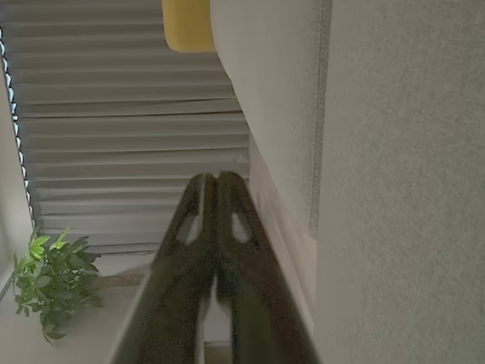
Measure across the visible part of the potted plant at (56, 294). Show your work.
Real size: about 70.0 cm
Endpoints: (51, 244), (62, 336)
Size in the image = sqrt((62 - 51)^2 + (336 - 244)^2) = 93 px
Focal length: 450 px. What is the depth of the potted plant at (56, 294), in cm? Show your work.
Distance from the camera = focal length * real size / size in the image = 450 * 70.0 / 93 = 338.7 cm
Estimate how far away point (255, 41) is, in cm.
85.6
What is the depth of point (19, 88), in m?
3.741
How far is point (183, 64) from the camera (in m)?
3.698
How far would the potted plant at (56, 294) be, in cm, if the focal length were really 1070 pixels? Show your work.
Distance from the camera = focal length * real size / size in the image = 1070 * 70.0 / 93 = 805.4 cm
